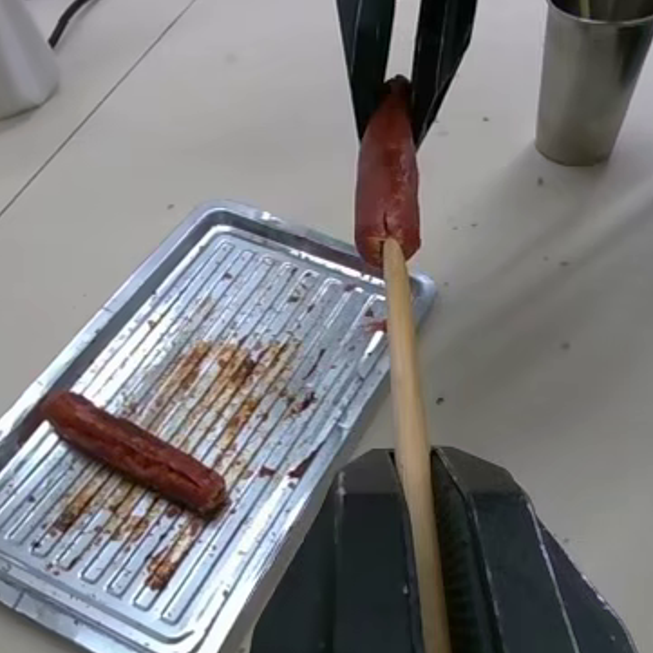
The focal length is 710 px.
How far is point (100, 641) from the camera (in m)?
0.243
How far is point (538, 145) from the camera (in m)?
0.411
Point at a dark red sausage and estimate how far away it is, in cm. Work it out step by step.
Position in the image: (389, 172)
Endpoints: (357, 174), (418, 172)
Span in the image = √((418 − 357)² + (174 − 172)²) = 61 px
Actual span ≈ 1.5 cm
Distance = focal length × actual span / span in the image = 710 × 1.5 / 61 = 17.5 cm
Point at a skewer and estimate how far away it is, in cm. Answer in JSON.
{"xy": [407, 398], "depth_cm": 10.3}
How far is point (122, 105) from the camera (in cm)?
47.7
